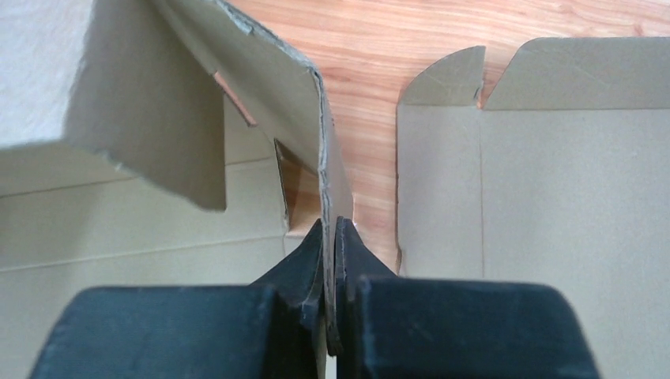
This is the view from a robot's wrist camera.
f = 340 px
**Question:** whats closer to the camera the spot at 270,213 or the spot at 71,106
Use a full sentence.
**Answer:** When the spot at 270,213 and the spot at 71,106 are compared by distance to the camera, the closer is the spot at 71,106.

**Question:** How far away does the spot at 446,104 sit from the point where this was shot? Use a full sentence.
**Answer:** From the lens, the spot at 446,104 is about 9.8 inches away.

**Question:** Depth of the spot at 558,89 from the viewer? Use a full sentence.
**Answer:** Relative to the camera, the spot at 558,89 sits at a depth of 9.0 inches.

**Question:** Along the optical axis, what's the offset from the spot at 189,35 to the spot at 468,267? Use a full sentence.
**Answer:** Behind the spot at 189,35, at a greater camera distance, sits the spot at 468,267, by 5.1 inches.

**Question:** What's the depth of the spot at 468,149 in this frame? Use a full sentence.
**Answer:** From the lens, the spot at 468,149 is about 9.7 inches away.

